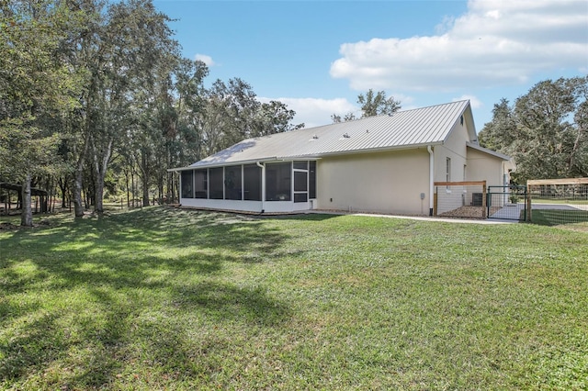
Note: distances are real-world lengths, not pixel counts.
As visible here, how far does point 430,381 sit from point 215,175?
49.4ft

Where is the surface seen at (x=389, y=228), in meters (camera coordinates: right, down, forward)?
(2.60, 0.89, 8.40)

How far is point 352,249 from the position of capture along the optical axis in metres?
6.17

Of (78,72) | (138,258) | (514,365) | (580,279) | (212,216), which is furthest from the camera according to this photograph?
(212,216)

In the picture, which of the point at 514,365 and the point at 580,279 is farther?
the point at 580,279

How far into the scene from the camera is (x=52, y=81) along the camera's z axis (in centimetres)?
691

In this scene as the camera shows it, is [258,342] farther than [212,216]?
No

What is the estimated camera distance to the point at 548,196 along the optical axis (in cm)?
1016

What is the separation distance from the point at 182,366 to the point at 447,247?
17.7 feet

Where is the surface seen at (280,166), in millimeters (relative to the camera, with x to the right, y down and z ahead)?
(-580, -1260, 13367)

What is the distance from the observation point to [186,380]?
7.70 ft

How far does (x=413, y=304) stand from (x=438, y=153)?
968 centimetres

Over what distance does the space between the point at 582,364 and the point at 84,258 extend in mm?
7351

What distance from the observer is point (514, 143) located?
30.0 meters

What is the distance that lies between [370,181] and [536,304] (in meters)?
9.29

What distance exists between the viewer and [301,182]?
1362 centimetres

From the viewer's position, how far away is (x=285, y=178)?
1332 centimetres

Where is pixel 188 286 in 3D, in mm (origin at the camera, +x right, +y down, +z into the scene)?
(-1443, 1254, 4211)

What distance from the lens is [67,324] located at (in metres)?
3.14

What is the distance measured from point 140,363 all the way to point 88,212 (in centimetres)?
2136

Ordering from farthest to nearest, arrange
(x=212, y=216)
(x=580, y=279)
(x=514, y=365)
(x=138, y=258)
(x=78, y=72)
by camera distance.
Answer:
(x=212, y=216) → (x=78, y=72) → (x=138, y=258) → (x=580, y=279) → (x=514, y=365)

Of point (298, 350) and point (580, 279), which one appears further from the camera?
point (580, 279)

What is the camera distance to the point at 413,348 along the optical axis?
107 inches
